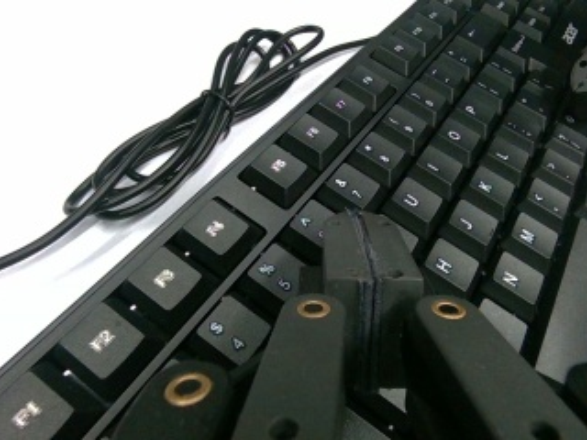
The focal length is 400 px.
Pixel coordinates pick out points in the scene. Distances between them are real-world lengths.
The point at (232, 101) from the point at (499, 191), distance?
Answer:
Roughly 104 millimetres.
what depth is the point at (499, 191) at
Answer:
Depth: 133 millimetres.
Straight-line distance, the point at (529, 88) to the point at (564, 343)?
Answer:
Estimated: 114 millimetres.
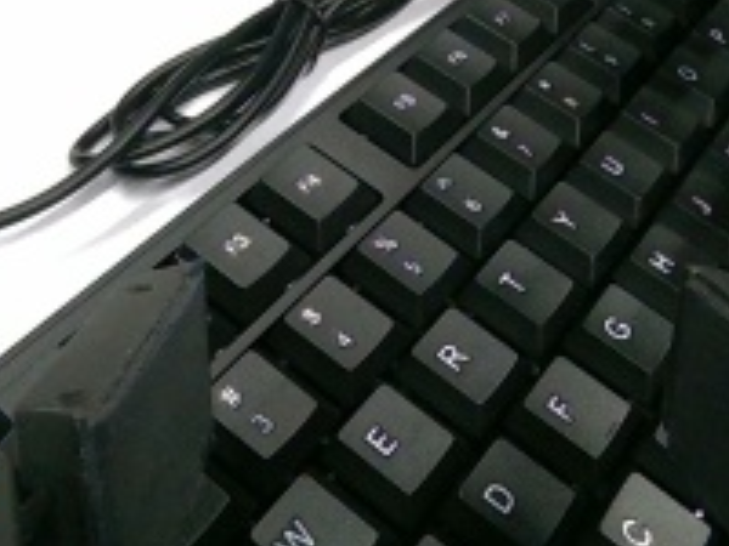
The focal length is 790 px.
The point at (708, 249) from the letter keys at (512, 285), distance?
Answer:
Roughly 42 millimetres.
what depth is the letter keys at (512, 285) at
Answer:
Depth: 138 millimetres.
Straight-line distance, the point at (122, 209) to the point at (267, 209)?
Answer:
Estimated: 38 millimetres.
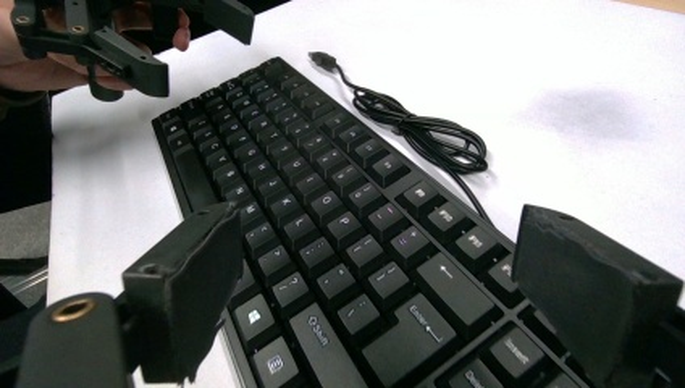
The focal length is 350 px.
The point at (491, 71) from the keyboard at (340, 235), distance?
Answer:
Roughly 198 millimetres.
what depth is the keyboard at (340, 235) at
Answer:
Depth: 174 millimetres.
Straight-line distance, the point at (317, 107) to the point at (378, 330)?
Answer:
Estimated: 163 millimetres.
